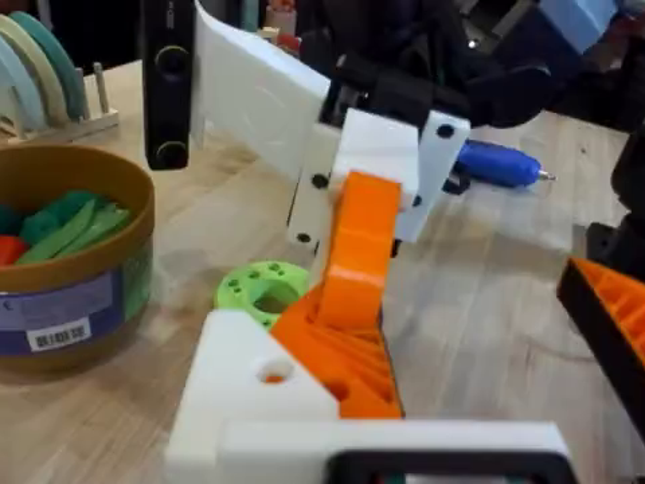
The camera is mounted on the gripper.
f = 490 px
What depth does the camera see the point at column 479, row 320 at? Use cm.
41.2 centimetres
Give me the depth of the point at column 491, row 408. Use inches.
13.4 inches
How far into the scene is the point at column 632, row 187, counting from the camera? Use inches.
16.5 inches
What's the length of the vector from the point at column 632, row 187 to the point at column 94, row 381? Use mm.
449 millimetres
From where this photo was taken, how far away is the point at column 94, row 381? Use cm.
31.7 centimetres
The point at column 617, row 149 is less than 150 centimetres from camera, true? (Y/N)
Y
